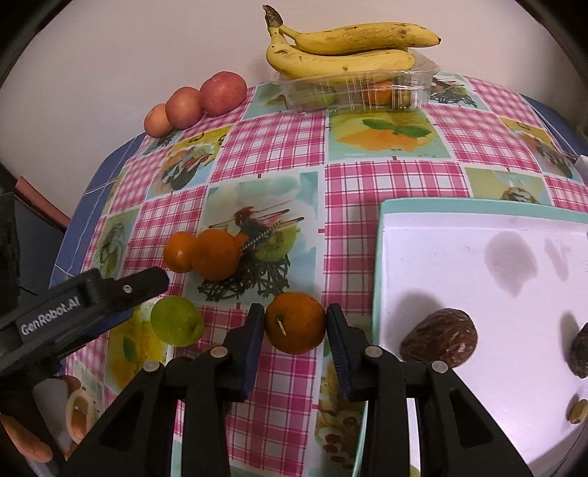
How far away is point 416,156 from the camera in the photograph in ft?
0.53

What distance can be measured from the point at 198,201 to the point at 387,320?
204 mm

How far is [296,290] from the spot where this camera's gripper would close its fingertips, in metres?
0.03

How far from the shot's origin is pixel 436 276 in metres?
0.12

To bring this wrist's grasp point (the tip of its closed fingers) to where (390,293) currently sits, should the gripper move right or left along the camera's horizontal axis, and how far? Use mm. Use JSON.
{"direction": "right", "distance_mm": 60}

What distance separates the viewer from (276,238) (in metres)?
0.17

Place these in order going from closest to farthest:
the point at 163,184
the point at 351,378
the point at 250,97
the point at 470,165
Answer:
the point at 351,378
the point at 470,165
the point at 163,184
the point at 250,97

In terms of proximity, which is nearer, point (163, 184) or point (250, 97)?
point (163, 184)

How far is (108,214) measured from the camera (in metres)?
0.29

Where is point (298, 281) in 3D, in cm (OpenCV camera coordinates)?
(0.4, 2.1, 15.5)

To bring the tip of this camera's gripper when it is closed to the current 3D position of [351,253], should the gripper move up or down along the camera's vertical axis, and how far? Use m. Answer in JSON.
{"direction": "up", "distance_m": 0.035}

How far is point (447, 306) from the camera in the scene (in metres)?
0.12

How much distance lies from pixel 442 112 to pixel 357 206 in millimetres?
180

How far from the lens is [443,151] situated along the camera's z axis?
15.4cm

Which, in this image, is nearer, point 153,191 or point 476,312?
point 476,312

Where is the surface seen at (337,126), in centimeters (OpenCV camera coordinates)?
(4.6, -13.0, 20.4)

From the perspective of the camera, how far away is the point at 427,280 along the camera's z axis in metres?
0.13

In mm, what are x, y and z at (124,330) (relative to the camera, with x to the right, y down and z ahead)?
(-184, 85, 184)

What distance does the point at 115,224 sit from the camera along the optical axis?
10.57 inches

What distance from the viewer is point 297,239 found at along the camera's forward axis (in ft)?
0.55

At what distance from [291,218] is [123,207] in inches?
11.33

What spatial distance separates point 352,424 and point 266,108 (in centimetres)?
35.8

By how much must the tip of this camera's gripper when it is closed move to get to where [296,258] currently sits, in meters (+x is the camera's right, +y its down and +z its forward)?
(0.002, -0.032, 0.033)

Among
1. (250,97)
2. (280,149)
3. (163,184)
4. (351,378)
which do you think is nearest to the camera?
(351,378)

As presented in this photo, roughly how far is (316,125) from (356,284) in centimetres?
17.3

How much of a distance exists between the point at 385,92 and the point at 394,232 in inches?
6.59

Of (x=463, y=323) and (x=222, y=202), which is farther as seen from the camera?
(x=222, y=202)
